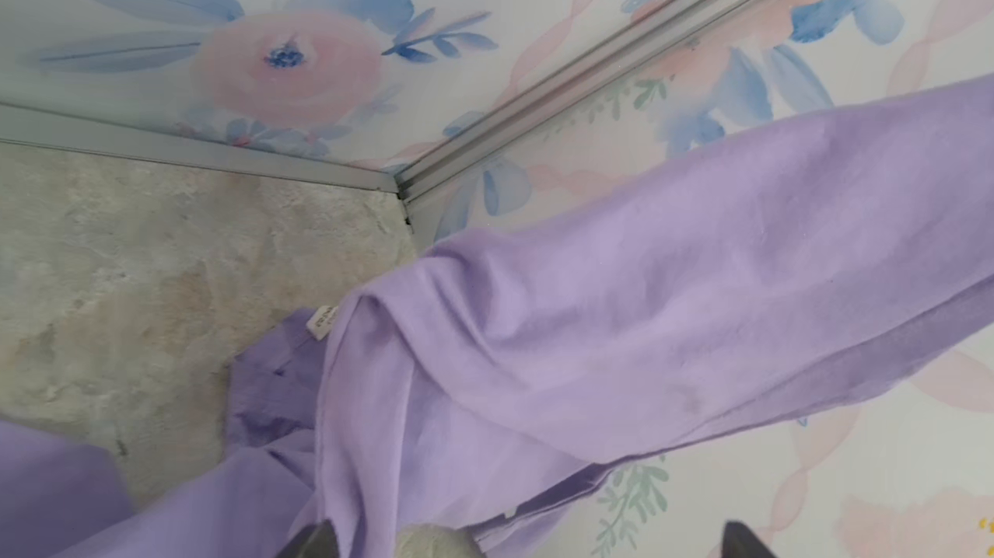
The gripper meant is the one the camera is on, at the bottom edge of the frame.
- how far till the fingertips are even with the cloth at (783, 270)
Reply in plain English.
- Around 124 millimetres to go.
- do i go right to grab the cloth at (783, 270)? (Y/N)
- Y
